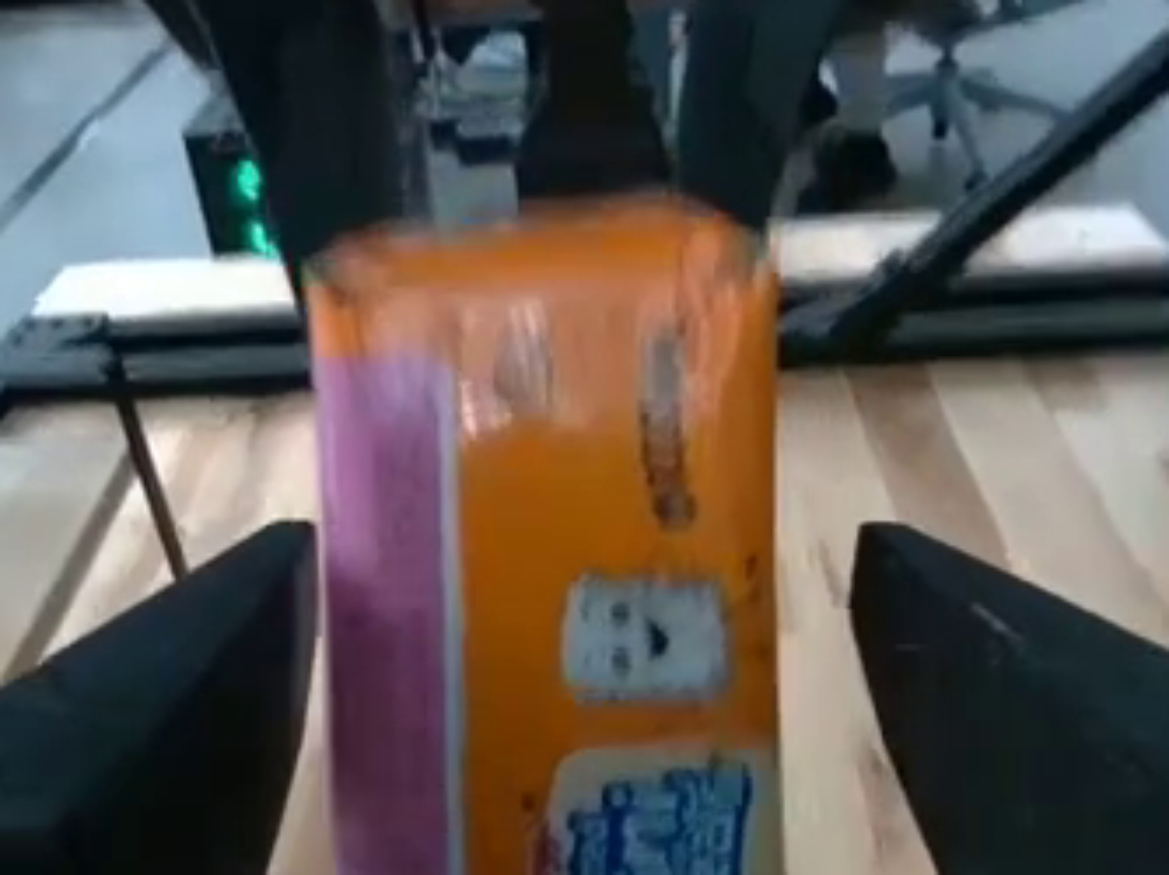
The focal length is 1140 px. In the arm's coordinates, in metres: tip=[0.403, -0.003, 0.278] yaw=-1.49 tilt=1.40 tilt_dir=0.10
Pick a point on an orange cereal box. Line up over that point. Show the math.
Orange cereal box: at (547, 348)
Going straight down, the gripper lands at: (601, 578)
Error right in the picture ~ -0.002 m
Error up in the picture ~ 0.000 m
Picture right, in the arm's axes = (cos(yaw), sin(yaw)) = (cos(-1.49), sin(-1.49)) = (0.081, -0.997)
Picture up, in the arm's axes = (-sin(yaw), cos(yaw)) = (0.997, 0.081)
Move = error right * picture right + error up * picture up = -0.002 * (0.081, -0.997) + 0.000 * (0.997, 0.081) = (0.000, 0.002) m
New position = tip + move = (0.403, -0.003) + (0.000, 0.002) = (0.403, -0.001) m
Distance to move = sqrt(0.000**2 + 0.002**2) = 0.002 m
Already lined up (within 0.02 m)? 0.002 < 0.02, so yes
